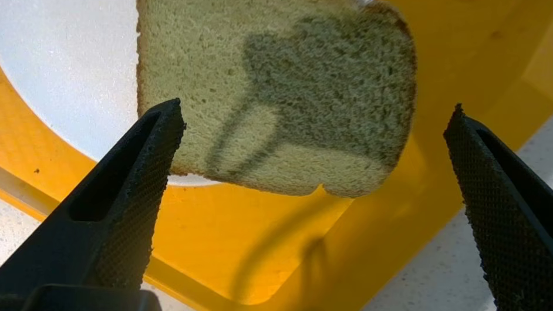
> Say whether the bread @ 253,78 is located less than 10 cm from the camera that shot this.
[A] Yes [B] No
B
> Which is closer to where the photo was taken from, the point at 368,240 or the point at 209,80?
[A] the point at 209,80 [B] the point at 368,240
A
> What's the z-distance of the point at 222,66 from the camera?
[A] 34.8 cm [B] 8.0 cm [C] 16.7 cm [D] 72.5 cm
C
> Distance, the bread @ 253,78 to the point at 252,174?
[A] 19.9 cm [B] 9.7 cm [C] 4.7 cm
C
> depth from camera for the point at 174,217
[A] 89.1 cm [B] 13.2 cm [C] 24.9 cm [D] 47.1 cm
C
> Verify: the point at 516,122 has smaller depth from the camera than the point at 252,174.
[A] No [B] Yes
B
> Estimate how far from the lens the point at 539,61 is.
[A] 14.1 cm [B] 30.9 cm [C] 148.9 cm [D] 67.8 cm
A
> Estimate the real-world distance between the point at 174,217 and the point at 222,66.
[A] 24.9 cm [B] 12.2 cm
B
